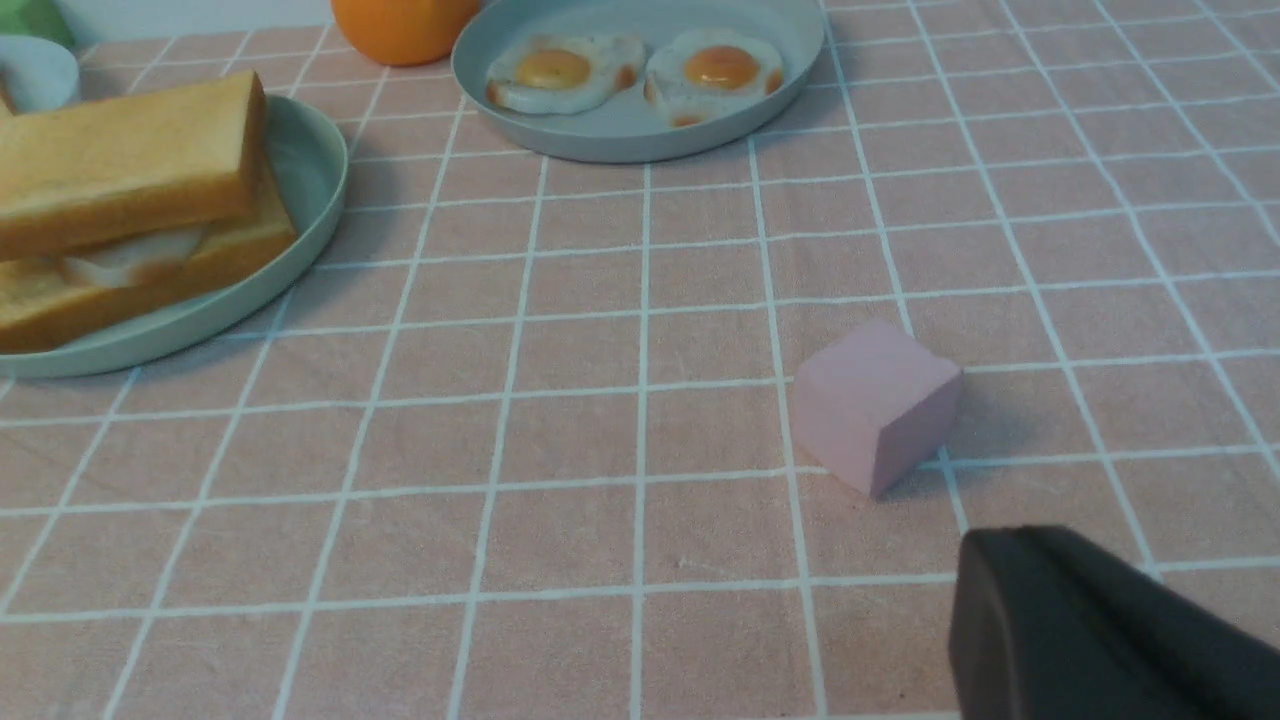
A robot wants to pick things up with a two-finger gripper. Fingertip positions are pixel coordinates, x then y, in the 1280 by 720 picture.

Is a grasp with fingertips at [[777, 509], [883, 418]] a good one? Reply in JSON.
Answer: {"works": false, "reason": "finger_hits_object"}

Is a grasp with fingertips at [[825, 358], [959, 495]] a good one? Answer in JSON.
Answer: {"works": true}

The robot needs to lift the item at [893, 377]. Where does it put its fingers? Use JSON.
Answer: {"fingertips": [[762, 469], [970, 391]]}

